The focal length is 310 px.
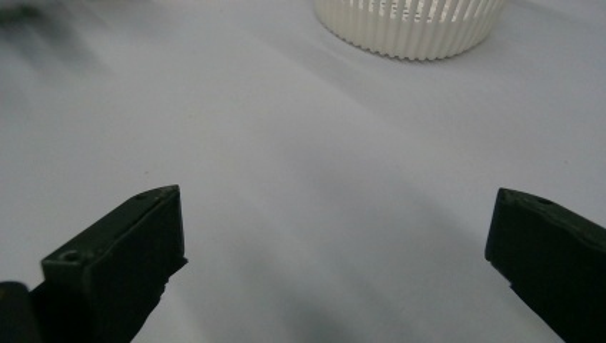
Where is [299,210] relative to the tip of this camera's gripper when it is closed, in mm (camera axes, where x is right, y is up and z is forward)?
(-10, -14, 49)

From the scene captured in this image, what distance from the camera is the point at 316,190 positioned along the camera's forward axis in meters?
0.17

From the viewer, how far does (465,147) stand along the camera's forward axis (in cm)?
18.0

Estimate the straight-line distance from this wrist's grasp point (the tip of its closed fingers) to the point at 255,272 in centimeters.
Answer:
6.0

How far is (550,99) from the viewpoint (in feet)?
0.65

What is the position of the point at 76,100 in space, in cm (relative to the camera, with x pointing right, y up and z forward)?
(-16.5, 5.1, 22.5)

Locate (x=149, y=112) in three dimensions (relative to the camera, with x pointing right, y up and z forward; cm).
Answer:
(-10.5, 4.1, 21.2)

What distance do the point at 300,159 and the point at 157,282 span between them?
0.12 meters

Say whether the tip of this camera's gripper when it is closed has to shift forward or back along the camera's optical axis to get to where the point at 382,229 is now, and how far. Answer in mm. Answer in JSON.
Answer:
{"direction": "forward", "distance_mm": 41}

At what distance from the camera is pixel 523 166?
0.17 meters

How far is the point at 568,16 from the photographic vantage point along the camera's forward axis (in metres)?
0.25

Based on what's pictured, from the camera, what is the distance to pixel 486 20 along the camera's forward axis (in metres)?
0.21

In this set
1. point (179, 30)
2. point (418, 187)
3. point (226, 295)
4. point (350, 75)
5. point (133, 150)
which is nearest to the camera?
point (226, 295)

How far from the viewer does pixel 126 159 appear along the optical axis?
0.620 ft

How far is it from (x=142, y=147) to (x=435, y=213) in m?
0.17

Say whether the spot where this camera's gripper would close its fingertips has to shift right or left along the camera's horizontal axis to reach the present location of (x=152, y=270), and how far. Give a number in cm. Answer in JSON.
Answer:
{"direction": "left", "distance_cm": 4.3}

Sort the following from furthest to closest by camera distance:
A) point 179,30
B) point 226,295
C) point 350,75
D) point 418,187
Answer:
point 179,30, point 350,75, point 418,187, point 226,295

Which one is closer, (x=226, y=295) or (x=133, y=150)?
(x=226, y=295)

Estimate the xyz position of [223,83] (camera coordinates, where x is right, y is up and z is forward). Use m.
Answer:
(-0.057, 0.064, 0.225)

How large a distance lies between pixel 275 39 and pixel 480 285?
0.22 meters

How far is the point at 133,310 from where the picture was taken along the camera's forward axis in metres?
0.07

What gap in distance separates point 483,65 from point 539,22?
3.23 inches

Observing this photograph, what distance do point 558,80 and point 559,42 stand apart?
0.05 meters

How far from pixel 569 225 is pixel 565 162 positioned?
13.5 cm

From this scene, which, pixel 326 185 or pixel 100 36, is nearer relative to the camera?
pixel 326 185

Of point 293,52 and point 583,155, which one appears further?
point 293,52

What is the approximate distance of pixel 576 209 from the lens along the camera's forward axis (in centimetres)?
15.3
